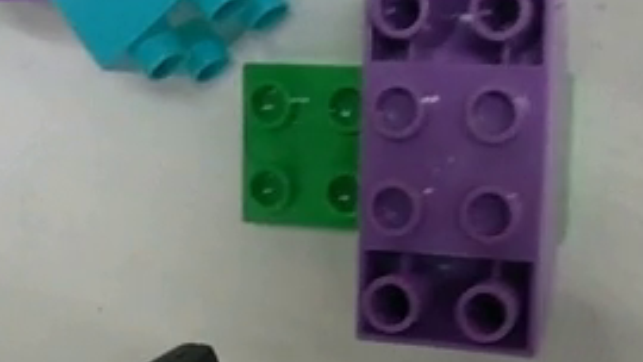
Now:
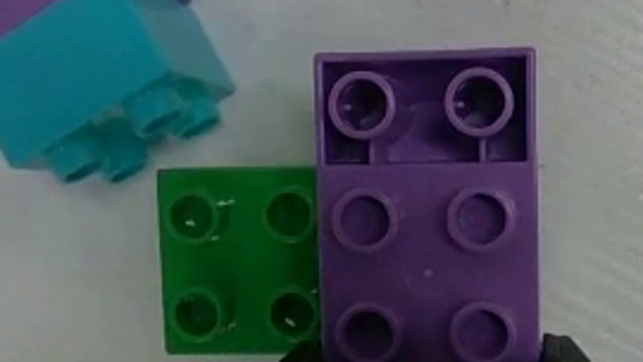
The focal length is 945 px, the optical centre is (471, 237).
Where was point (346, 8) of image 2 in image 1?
out of view
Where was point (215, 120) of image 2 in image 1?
[284, 9]
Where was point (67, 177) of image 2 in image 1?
[153, 72]
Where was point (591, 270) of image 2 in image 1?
out of view
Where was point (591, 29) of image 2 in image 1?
out of view
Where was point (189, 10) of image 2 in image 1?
out of view
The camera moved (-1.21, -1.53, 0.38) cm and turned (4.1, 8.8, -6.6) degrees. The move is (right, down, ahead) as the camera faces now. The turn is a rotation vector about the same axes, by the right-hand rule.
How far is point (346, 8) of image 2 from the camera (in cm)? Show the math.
Match in image 1: out of view, so can't triangulate
Estimated depth: about 17.5 cm
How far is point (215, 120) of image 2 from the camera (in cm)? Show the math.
Match in image 1: (284, 9)
Lens distortion: small
Without the rotation = (284, 9) rotated by (-4.1, -8.8, 6.6) degrees = (157, 43)
Shift in y = 43 - 120 = -77 px
Pixels from centre = 43 - 237 = -194 px
Depth = (focal length * move down - pixels from centre * move ahead) / shift = (945 * (-1.53) - (-194) * 0.38) / (-77) = (-1445.85 - (-73.72)) / (-77) = -1372.13 / (-77) = 17.8 cm
